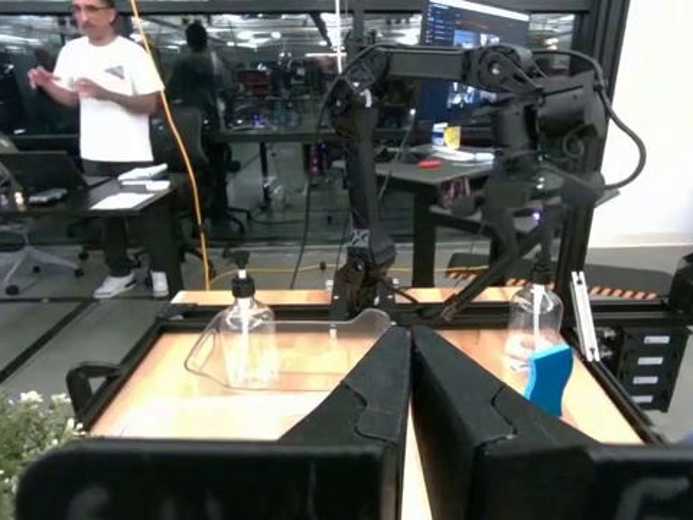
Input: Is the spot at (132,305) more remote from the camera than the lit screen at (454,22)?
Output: yes
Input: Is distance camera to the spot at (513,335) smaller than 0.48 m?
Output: no
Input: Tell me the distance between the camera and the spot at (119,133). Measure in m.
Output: 2.30 m
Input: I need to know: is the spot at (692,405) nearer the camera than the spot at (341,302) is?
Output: no
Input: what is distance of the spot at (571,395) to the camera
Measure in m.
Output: 0.66 m
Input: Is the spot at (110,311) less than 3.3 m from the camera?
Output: yes
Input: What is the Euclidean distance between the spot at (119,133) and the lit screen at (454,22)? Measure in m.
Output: 1.72 m
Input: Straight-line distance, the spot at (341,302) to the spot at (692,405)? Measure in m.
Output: 1.67 m
